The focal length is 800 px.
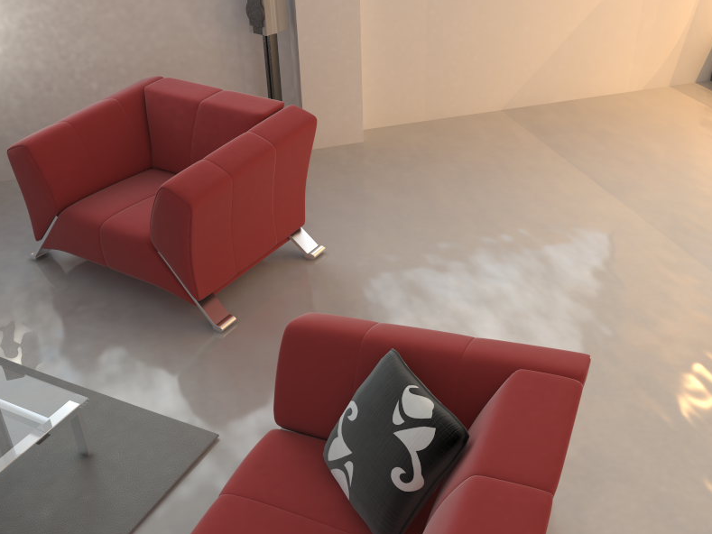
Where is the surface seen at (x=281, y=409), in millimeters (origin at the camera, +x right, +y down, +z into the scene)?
(-231, 440, 2486)

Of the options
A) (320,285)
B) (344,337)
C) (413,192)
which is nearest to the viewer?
(344,337)

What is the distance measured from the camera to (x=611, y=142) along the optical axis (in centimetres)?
524

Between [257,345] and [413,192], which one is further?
[413,192]

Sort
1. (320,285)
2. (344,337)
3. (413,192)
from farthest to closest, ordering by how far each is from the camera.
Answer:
(413,192), (320,285), (344,337)

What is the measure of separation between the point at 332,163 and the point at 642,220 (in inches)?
75.2

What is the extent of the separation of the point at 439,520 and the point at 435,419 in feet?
0.92

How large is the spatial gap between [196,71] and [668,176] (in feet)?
9.70

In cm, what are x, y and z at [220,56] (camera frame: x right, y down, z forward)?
(-83, -130, 498)

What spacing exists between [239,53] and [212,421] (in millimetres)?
2713

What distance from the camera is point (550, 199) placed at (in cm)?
458

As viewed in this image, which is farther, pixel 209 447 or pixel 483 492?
pixel 209 447

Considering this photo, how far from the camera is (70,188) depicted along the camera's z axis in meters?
3.84

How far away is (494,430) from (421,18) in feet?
12.7

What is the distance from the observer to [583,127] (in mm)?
5469

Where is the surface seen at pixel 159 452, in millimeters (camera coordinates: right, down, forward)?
(-717, 677, 2946)

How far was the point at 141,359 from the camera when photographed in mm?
3435

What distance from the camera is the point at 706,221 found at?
4.31m

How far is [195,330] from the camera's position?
142 inches

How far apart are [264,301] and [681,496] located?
1.98 m

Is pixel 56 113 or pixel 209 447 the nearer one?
pixel 209 447

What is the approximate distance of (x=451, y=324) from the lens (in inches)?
141

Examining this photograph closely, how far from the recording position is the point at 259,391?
3.24 m
